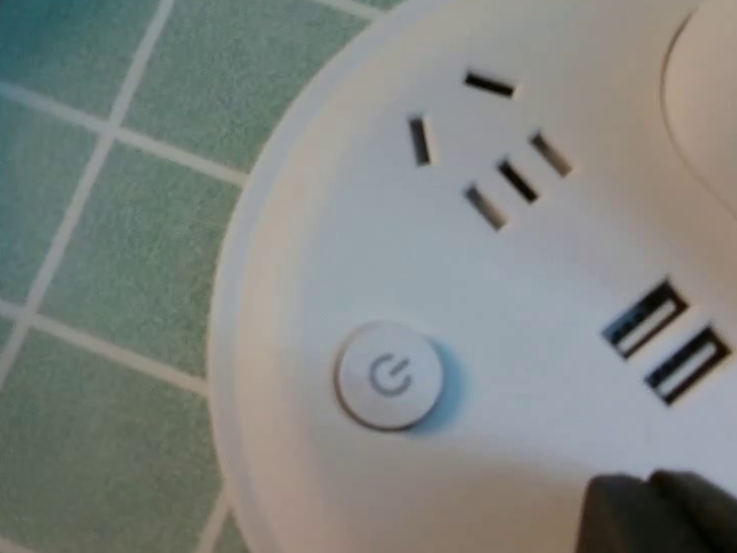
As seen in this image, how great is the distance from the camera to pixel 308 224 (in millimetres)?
130

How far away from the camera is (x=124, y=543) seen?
0.15 m

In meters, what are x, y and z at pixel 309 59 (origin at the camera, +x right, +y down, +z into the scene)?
(-0.011, -0.039, 0.168)

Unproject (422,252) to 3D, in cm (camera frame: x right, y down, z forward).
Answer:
(0.7, -0.3, 12.9)

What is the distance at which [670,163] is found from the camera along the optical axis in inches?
5.23

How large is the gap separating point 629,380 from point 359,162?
47 mm

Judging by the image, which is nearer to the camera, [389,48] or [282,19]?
[389,48]

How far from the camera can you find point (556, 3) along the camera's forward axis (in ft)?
0.45

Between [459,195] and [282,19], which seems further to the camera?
[282,19]

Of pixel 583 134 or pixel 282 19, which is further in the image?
pixel 282 19

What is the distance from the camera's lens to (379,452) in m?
0.12

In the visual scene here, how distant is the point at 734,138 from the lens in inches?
4.77

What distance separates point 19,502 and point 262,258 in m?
0.06

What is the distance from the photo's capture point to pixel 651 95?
0.442 ft

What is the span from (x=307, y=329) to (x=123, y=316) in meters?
0.05

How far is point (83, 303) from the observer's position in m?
0.16

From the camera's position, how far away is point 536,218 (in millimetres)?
131

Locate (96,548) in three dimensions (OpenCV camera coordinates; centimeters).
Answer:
(-4.6, 4.6, 15.0)

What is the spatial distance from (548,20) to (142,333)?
8.3 centimetres

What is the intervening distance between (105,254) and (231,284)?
41mm
